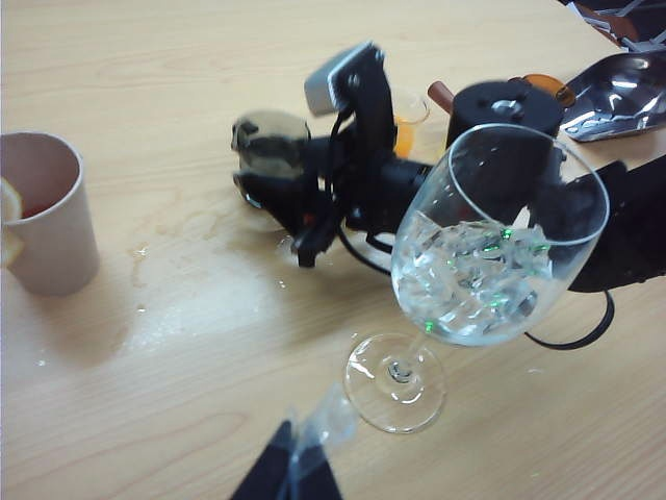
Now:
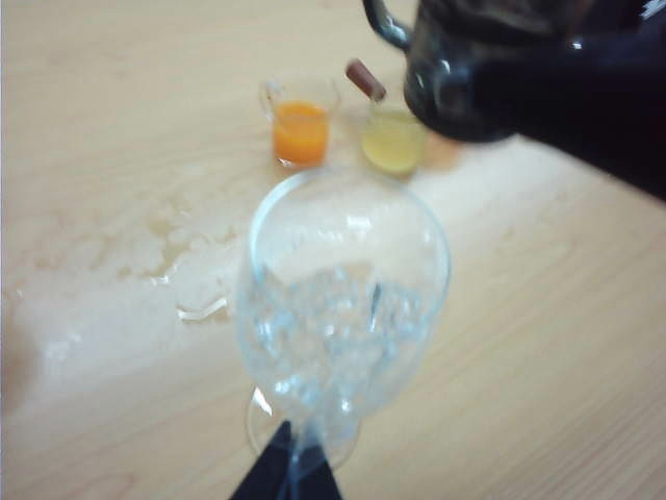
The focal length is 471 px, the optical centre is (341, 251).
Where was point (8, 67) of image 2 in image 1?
[129, 68]
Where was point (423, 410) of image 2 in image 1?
[507, 387]
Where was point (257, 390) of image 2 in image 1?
[353, 353]
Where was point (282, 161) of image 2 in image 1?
hidden
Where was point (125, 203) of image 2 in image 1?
[232, 187]
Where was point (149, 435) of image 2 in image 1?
[258, 382]
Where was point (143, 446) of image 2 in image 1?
[253, 391]
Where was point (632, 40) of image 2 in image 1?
moved
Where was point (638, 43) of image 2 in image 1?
moved
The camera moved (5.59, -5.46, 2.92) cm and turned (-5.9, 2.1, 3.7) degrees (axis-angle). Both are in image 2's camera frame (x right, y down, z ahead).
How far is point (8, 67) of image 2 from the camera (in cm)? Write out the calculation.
In image 1: (129, 68)
Lens distortion: small
Without the rotation = (129, 68) rotated by (5.9, -2.1, -3.7) degrees = (84, 22)
Parallax in x = 84 - 8 = 76 px
Pixels from centre = 84 - 341 = -257 px
Depth = (focal length * move right - pixels from centre * move ahead) / parallax = (471 * 5.59 - (-257) * 2.92) / 76 = (2632.89 - (-750.44)) / 76 = 3383.33 / 76 = 44.5 cm
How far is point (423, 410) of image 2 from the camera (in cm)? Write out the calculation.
In image 1: (507, 387)
Lens distortion: small
Without the rotation = (507, 387) rotated by (5.9, -2.1, -3.7) degrees = (491, 325)
Parallax in y = 325 - 410 = -85 px
Pixels from centre = 325 - 251 = 74 px
Depth = (focal length * move down - pixels from centre * move ahead) / parallax = (471 * (-5.46) - 74 * 2.92) / (-85) = (-2571.66 - 216.08) / (-85) = -2787.74 / (-85) = 32.8 cm
